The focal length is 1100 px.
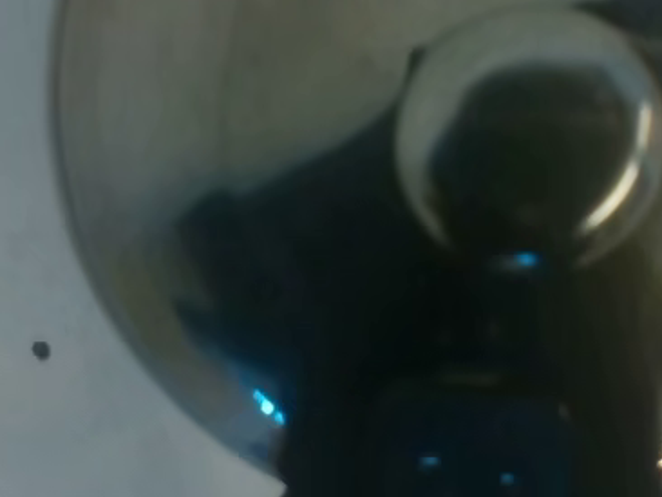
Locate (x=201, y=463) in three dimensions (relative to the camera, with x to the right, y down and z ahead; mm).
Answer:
(-27, 45, 238)

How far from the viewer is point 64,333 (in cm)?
23.4

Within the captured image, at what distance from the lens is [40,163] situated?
224 mm

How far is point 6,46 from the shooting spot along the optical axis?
218 millimetres

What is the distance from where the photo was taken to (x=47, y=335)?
23.4 cm

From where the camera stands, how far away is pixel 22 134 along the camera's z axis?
223mm

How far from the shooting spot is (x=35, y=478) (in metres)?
0.244

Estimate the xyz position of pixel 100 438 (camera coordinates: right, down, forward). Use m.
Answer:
(-0.048, 0.040, 0.240)

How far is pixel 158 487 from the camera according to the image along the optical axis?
0.241 metres

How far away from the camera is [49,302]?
0.763 feet

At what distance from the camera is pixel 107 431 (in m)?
0.239
